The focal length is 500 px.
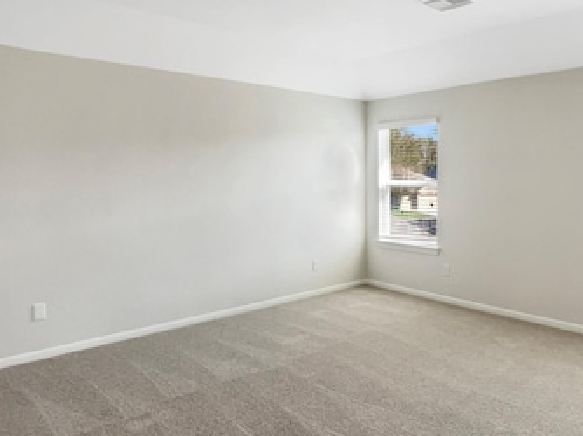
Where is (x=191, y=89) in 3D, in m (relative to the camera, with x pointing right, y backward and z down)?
(-0.90, -4.85, -1.16)

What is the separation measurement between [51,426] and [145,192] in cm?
220

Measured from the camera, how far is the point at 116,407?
10.2 feet

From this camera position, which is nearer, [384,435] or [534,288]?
[384,435]

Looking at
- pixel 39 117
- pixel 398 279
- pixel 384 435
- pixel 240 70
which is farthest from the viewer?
pixel 398 279

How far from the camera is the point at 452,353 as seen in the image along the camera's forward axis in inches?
152

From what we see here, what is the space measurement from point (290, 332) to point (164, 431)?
1901 millimetres

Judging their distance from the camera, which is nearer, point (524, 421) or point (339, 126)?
point (524, 421)

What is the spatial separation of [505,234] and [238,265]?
108 inches

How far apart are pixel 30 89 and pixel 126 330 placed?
6.71ft

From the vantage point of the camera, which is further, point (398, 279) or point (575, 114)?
point (398, 279)

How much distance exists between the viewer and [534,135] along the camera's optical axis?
15.2 ft

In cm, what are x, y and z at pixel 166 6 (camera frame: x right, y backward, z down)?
(-88, -385, -151)

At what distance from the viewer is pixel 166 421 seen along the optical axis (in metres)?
2.90

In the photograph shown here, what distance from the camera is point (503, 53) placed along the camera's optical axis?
14.6 ft

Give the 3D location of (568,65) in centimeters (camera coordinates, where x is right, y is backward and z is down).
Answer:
(244, -431, -133)

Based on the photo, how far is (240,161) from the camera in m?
5.21

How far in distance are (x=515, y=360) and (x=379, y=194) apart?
3.03m

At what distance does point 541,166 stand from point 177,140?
11.2 feet

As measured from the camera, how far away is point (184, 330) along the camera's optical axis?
467 cm

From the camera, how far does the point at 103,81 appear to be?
4337 mm

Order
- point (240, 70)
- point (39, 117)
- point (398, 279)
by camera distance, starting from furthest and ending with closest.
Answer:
point (398, 279) → point (240, 70) → point (39, 117)

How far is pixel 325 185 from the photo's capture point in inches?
235
